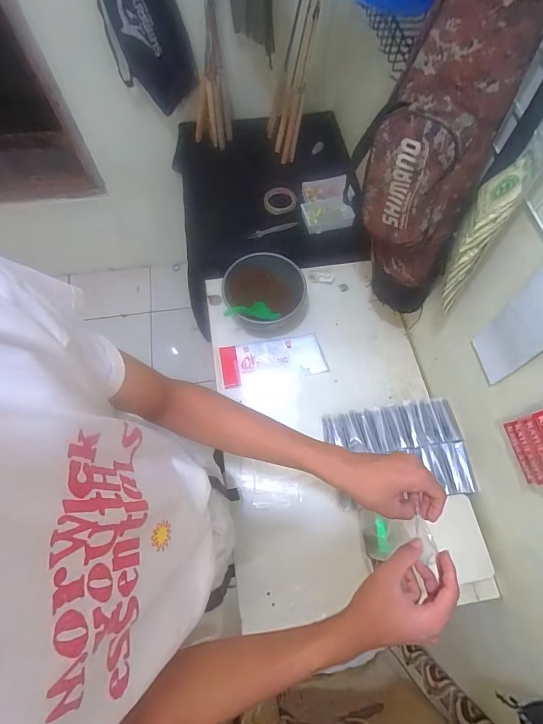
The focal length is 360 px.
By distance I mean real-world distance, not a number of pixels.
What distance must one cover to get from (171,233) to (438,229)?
1.308 meters

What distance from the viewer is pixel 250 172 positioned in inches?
50.69

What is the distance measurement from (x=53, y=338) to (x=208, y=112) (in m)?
1.101

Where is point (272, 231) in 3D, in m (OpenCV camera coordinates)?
(0.004, -0.377, 1.035)

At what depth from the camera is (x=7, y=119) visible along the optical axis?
120.0 centimetres

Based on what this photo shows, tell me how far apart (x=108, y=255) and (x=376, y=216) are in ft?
4.828

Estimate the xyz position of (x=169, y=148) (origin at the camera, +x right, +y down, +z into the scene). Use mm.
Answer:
(-358, -752, 1257)

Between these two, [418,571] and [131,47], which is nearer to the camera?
[418,571]

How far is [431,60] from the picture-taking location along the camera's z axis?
1.616ft

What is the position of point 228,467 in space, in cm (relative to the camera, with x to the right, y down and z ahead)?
(-9.2, 22.7, 77.0)

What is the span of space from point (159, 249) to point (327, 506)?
4.722 ft

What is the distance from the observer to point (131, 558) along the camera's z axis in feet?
1.070

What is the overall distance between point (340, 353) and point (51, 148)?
1253mm

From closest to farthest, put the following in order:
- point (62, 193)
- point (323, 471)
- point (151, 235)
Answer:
1. point (323, 471)
2. point (62, 193)
3. point (151, 235)

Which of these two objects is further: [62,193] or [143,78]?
[62,193]

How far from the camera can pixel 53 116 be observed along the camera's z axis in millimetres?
1162

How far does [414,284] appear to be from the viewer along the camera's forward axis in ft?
2.404

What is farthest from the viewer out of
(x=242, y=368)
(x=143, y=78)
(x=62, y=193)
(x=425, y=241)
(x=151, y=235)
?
(x=151, y=235)

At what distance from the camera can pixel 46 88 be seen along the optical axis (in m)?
1.085

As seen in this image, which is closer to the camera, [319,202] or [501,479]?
[501,479]

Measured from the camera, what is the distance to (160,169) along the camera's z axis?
4.454 feet

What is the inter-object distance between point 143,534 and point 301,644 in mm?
213

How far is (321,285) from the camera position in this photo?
3.141 ft
